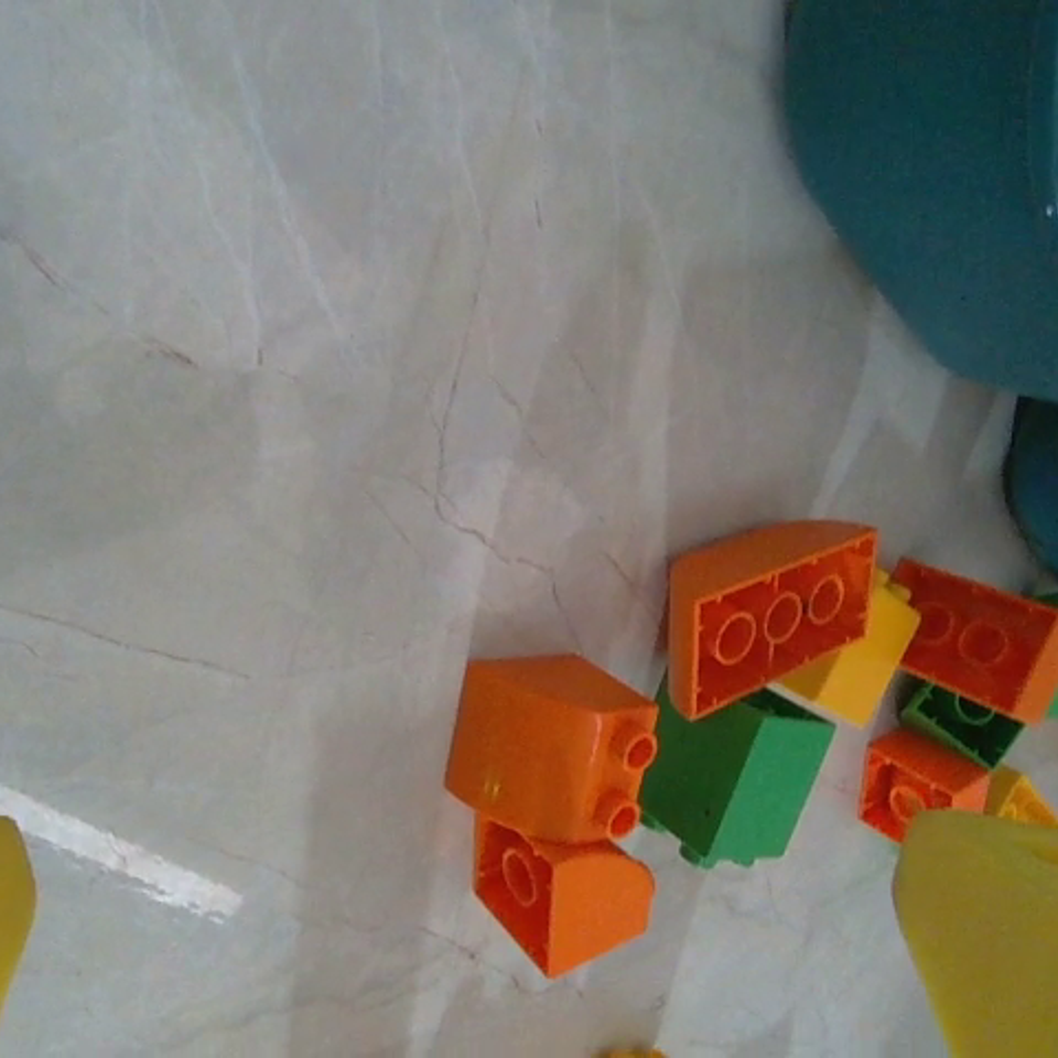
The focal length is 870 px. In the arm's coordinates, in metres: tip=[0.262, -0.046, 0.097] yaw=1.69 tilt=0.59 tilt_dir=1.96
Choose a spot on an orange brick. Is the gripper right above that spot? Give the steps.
Orange brick: at (552, 750)
Going straight down, the gripper lands at: (217, 616)
Error right in the image ≈ 0.060 m
Error up in the image ≈ -0.036 m
Image right, in the arm's axes = (cos(yaw), sin(yaw)) = (cos(1.69), sin(1.69)) = (-0.119, 0.993)
Image up, in the arm's axes = (-sin(yaw), cos(yaw)) = (-0.993, -0.119)
Move = error right * image right + error up * image up = 0.060 * (-0.119, 0.993) + (-0.036) * (-0.993, -0.119) = (0.029, 0.064) m
Target = tip + move = (0.262, -0.046) + (0.029, 0.064) = (0.291, 0.018) m
Distance to move = sqrt(0.029^2 + 0.064^2) = 0.070 m
Lined up (within 0.02 m)? 0.070 >= 0.02, so no
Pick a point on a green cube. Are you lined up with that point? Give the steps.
Green cube: at (728, 781)
Going straight down, the gripper lands at: (217, 616)
Error right in the image ≈ 0.108 m
Error up in the image ≈ -0.057 m
Image right, in the arm's axes = (cos(yaw), sin(yaw)) = (cos(1.69), sin(1.69)) = (-0.119, 0.993)
Image up, in the arm's axes = (-sin(yaw), cos(yaw)) = (-0.993, -0.119)
Move = error right * image right + error up * image up = 0.108 * (-0.119, 0.993) + (-0.057) * (-0.993, -0.119) = (0.044, 0.114) m
Target = tip + move = (0.262, -0.046) + (0.044, 0.114) = (0.306, 0.068) m
Distance to move = sqrt(0.044^2 + 0.114^2) = 0.122 m
Lined up (within 0.02 m)? 0.122 >= 0.02, so no
